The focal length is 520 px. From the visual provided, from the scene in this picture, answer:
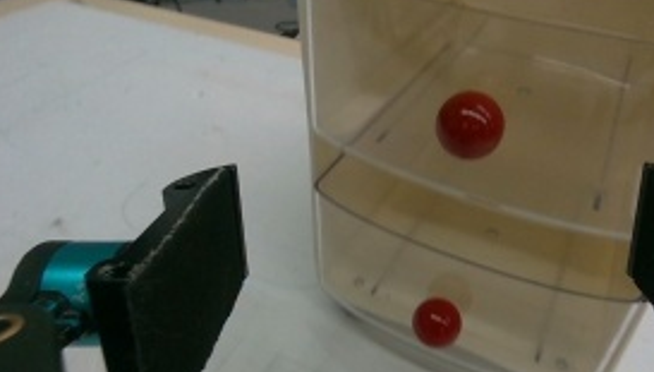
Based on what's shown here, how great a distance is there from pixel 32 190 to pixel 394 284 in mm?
240

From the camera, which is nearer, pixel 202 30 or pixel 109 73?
pixel 109 73

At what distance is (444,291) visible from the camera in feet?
0.631

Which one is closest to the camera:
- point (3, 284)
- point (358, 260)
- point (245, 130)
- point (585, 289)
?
point (585, 289)

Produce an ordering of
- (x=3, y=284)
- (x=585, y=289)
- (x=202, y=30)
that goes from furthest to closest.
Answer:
(x=202, y=30), (x=3, y=284), (x=585, y=289)

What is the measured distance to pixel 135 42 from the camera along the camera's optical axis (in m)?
0.502

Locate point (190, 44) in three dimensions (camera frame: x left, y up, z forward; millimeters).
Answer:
(125, 132, 497)

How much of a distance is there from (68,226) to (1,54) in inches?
10.59

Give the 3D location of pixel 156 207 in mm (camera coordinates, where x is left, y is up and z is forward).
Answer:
(97, -12, 313)

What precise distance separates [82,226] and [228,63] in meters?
0.211

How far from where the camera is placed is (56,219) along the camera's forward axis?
1.014 ft

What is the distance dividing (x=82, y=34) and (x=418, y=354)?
1.489ft

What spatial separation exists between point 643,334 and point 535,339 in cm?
9.1

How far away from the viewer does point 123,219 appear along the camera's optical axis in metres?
0.307

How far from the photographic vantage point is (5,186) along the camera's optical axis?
0.334 metres

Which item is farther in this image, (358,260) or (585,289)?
(358,260)

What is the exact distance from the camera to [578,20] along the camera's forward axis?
0.270m

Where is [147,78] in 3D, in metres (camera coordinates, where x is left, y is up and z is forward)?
(0.147, 0.089, 0.445)

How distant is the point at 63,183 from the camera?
0.335m

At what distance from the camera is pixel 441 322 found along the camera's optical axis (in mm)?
175

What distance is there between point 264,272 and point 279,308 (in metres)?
0.025

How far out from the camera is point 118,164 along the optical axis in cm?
34.9

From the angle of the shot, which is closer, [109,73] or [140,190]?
[140,190]
